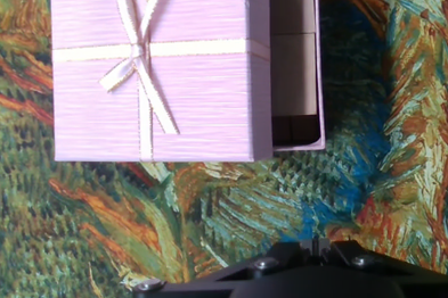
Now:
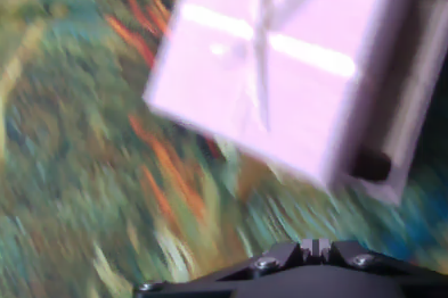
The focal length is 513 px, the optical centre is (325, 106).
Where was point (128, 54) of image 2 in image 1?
[26, 123]
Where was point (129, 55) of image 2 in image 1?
[27, 124]
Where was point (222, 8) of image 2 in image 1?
[95, 38]
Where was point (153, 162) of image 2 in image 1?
[89, 214]
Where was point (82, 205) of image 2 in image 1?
[41, 287]
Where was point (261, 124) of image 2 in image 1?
[178, 132]
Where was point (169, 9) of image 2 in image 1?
[48, 64]
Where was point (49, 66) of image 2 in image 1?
out of view
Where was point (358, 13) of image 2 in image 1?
out of view
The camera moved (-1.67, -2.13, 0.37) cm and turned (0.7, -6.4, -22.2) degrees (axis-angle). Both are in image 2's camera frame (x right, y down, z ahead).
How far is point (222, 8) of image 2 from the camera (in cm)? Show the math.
Same point in image 1: (95, 38)
Lens distortion: small
Corrected for the turn = (95, 38) rotated by (-0.7, 6.4, 22.2) degrees = (199, -21)
Disparity in y = -21 - 8 = -29 px
Pixels from centre = -21 - 106 = -127 px
Depth = (focal length × move down - pixels from centre × move ahead) / disparity = (513 × (-2.13) - (-127) × 0.37) / (-29) = (-1092.69 - (-46.99)) / (-29) = -1045.7 / (-29) = 36.1 cm
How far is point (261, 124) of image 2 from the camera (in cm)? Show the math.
Same point in image 1: (178, 132)
Lens distortion: small
Corrected for the turn = (178, 132) rotated by (-0.7, 6.4, 22.2) degrees = (237, 92)
Disparity in y = 92 - 124 = -32 px
Pixels from centre = 92 - 106 = -14 px
Depth = (focal length × move down - pixels from centre × move ahead) / disparity = (513 × (-2.13) - (-14) × 0.37) / (-32) = (-1092.69 - (-5.18)) / (-32) = -1087.51 / (-32) = 34.0 cm
